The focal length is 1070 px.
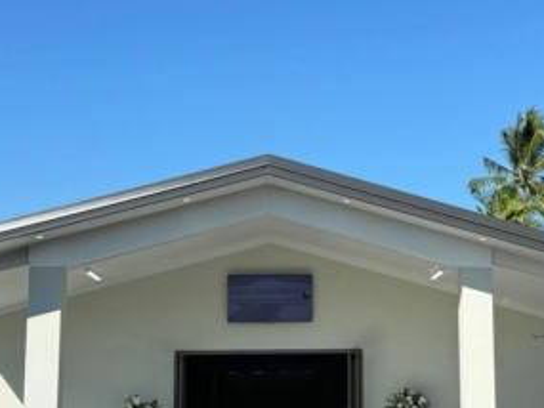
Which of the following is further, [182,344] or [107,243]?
[182,344]

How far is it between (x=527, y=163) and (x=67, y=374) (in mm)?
34844

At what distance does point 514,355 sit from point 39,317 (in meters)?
8.22

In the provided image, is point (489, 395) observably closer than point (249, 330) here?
Yes

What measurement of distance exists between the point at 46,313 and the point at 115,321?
179 inches

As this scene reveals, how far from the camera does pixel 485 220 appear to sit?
42.7 ft

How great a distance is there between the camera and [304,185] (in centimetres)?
1323

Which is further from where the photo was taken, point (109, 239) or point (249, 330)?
point (249, 330)

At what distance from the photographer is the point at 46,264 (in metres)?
13.7

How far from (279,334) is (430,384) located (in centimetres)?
269

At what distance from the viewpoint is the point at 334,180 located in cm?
1301

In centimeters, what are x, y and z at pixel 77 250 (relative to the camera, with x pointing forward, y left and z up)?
(1375, 242, -60)

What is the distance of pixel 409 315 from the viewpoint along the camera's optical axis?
18.0m

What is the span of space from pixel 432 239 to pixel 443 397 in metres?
5.08

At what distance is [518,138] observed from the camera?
4981 centimetres

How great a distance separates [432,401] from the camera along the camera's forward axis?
17.8m

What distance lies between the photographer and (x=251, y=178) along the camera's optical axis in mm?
13283

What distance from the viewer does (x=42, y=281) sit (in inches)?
539

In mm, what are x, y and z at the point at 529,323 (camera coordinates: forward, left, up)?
(17838, -4405, -2043)

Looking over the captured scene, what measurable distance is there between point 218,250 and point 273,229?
1.39 metres

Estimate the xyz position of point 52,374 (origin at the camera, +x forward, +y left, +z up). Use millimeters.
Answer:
(13419, 2671, -2106)
